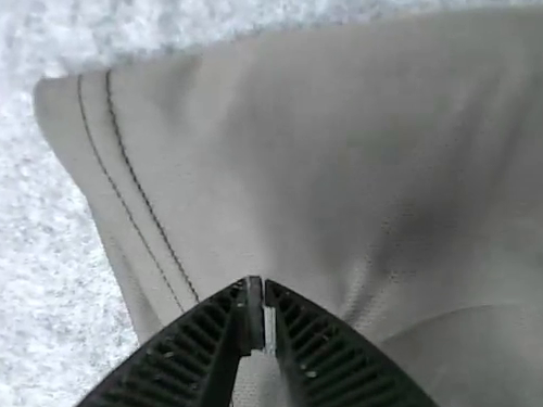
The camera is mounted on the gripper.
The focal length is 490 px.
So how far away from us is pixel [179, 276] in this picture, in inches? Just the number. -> 5.8
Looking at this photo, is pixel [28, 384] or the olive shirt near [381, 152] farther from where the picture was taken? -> pixel [28, 384]
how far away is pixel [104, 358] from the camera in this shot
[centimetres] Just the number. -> 17.4
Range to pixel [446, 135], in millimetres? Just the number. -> 128
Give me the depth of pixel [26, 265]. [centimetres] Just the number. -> 15.7
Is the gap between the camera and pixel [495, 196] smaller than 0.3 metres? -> Yes
